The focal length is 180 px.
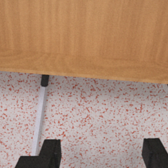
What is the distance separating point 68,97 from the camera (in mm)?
203

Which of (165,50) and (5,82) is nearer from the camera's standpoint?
(165,50)

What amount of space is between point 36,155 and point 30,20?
16.5 cm

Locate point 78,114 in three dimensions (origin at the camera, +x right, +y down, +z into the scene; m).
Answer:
(-0.006, 0.037, 0.212)

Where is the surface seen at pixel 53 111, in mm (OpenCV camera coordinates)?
(-36, 32, 211)

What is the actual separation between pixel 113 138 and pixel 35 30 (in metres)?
0.157

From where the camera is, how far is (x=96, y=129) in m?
0.220

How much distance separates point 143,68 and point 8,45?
0.132m

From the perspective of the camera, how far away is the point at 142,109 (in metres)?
0.208

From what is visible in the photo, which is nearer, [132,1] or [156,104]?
[132,1]

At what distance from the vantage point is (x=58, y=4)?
6.37 inches

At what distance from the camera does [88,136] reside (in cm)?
22.5

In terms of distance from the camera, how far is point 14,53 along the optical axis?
167mm

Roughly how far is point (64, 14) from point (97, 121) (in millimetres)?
126

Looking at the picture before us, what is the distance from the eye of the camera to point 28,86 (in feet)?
0.650

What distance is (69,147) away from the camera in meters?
0.232
